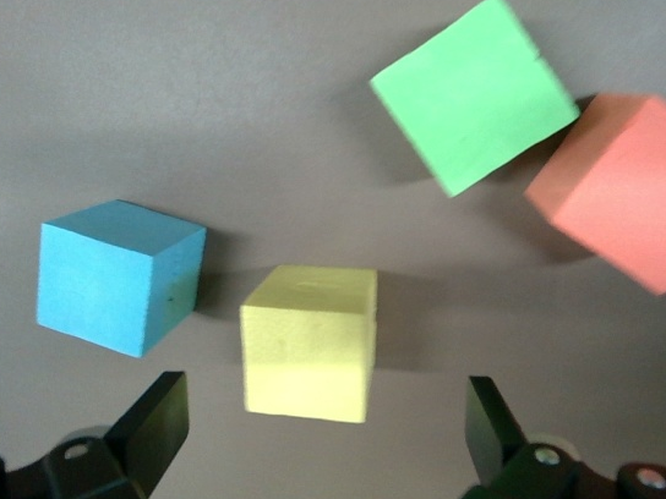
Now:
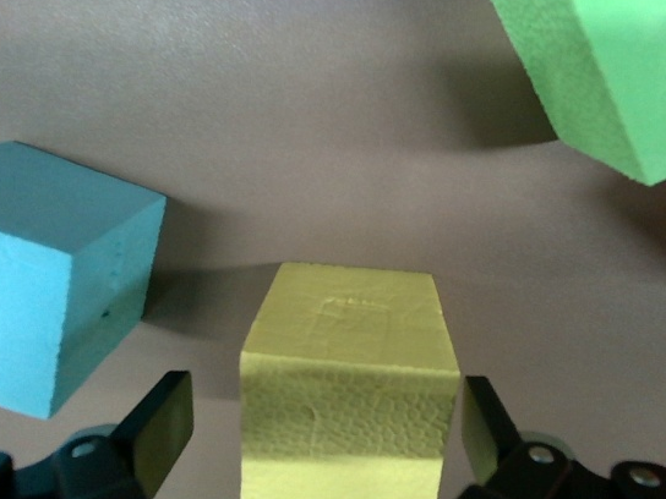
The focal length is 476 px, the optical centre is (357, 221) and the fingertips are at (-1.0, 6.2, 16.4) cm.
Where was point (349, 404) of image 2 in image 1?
[305, 336]
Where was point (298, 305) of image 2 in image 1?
[281, 285]
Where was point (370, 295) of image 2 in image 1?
[328, 280]
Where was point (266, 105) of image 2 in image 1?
[262, 167]
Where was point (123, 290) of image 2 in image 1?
[181, 283]
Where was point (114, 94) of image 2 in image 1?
[173, 167]
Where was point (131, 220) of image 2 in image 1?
[185, 240]
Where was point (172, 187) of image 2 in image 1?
[209, 221]
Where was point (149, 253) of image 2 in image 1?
[197, 261]
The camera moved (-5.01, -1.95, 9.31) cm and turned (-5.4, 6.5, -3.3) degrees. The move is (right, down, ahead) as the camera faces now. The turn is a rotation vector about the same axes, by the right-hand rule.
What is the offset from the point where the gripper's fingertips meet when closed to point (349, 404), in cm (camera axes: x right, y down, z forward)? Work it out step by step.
Match in image 1: (305, 336)
Lens distortion: small
With the camera's turn undone = (305, 336) rotated by (5.4, -6.5, 3.3) degrees = (246, 286)
Shift in y = 286 - 404 = -118 px
Pixels from centre = 286 - 221 = 65 px
Depth = (focal length * move down - pixels from centre * move ahead) / shift = (476 * (-1.95) - 65 * 9.31) / (-118) = (-928.2 - 605.15) / (-118) = -1533.35 / (-118) = 13.0 cm
Right of the camera = (x - centre x) * depth / focal length = (349 - 357) * 13.0 / 476 = -0.2 cm
Down from the camera = (y - centre y) * depth / focal length = (404 - 221) * 13.0 / 476 = 5.0 cm
From the fingertips = (right, down, depth) - fingertips = (-0.2, 5.0, 13.0) - (-1.0, 6.2, 16.4) = (0.8, -1.2, -3.4) cm
Between the fingers? maybe
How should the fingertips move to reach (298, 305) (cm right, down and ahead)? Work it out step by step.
Match in image 1: (281, 285)
Lens distortion: small
With the camera's turn undone = (281, 285) rotated by (5.4, -6.5, 3.3) degrees = (223, 235)
Shift in x = 223 - 298 = -75 px
Pixels from centre = 223 - 357 = -134 px
Depth = (focal length * move right - pixels from centre * move ahead) / shift = (476 * (-5.01) - (-134) * 9.31) / (-75) = (-2384.76 - (-1247.54)) / (-75) = -1137.22 / (-75) = 15.2 cm
Right of the camera = (x - centre x) * depth / focal length = (298 - 357) * 15.2 / 476 = -1.9 cm
Down from the camera = (y - centre y) * depth / focal length = (305 - 221) * 15.2 / 476 = 2.7 cm
From the fingertips = (right, down, depth) - fingertips = (-1.9, 2.7, 15.2) - (-1.0, 6.2, 16.4) = (-0.9, -3.5, -1.2) cm
Between the fingers? no
